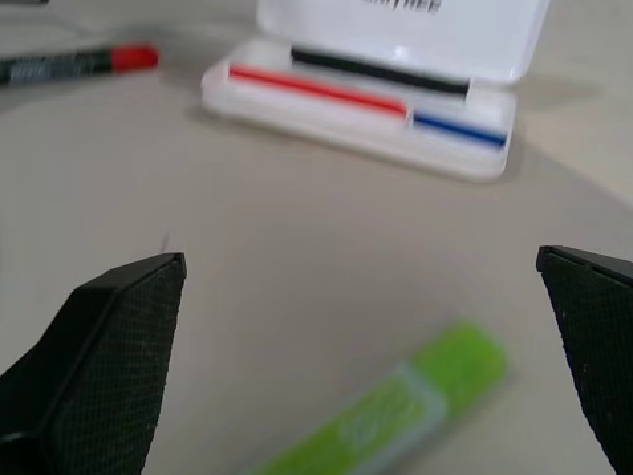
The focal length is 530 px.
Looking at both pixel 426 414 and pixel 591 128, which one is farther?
pixel 591 128

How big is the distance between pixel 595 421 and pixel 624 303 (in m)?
0.020

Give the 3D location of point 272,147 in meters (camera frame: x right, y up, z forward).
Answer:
(-0.025, 0.051, 0.298)

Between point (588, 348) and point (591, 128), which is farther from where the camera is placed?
point (591, 128)

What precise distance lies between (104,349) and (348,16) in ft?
1.036

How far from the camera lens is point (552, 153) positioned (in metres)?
0.306

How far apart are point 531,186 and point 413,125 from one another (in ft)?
0.241

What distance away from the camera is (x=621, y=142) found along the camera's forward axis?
316mm

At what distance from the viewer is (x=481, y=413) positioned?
18.9 cm

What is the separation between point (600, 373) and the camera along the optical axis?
80 millimetres

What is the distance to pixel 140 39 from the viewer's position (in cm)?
39.1

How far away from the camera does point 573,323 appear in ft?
0.291

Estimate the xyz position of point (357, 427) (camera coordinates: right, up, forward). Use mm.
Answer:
(13, -62, 171)

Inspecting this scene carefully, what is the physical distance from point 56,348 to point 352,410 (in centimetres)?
12.6

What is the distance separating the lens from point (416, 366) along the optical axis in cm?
18.9

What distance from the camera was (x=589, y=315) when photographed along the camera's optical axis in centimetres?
8.4

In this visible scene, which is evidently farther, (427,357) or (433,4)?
(433,4)

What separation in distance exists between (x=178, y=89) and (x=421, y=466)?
0.898 feet

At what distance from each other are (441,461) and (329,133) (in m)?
0.186

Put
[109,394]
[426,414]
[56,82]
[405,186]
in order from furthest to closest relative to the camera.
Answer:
1. [56,82]
2. [405,186]
3. [426,414]
4. [109,394]

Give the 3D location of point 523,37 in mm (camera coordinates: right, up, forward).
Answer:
(125, 121, 310)

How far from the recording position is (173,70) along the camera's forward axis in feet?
1.191

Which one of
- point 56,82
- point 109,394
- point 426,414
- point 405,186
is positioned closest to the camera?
point 109,394
